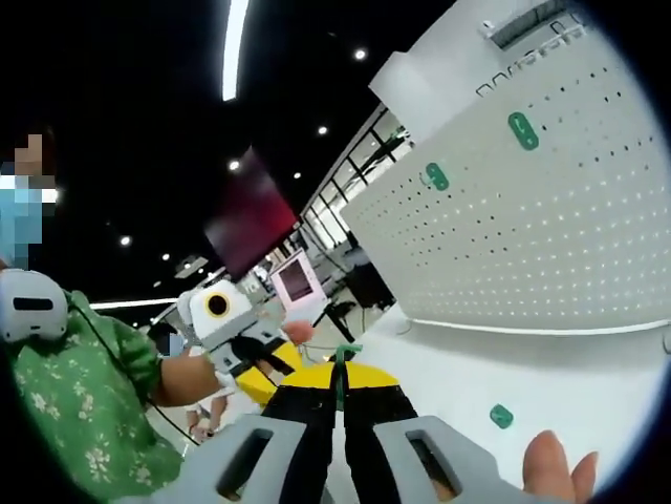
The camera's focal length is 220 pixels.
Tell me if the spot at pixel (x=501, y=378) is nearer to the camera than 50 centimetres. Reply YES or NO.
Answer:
YES.
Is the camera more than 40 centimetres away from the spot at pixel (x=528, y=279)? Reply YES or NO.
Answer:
NO.
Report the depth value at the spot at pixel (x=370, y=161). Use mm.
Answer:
4171 millimetres.
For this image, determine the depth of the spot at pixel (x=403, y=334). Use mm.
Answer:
573 millimetres.
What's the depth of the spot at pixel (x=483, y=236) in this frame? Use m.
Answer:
0.280 metres.
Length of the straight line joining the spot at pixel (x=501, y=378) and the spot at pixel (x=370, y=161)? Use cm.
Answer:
451.4 centimetres.
